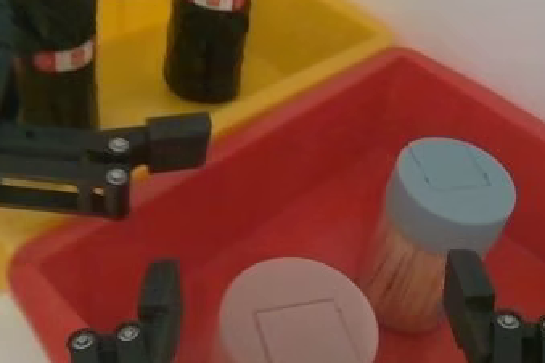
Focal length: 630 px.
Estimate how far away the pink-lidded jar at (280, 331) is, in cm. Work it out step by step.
True span ~ 4.8 cm
Endpoints: (217, 337), (377, 322)
Span in pixels = sqrt((377 - 217)**2 + (337 - 322)**2) = 161 px
Distance from the camera = focal length * true span / span in pixels = 630 * 4.8 / 161 = 18.8 cm
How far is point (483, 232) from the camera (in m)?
0.237
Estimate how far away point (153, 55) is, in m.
0.405
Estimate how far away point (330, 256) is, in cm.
31.0
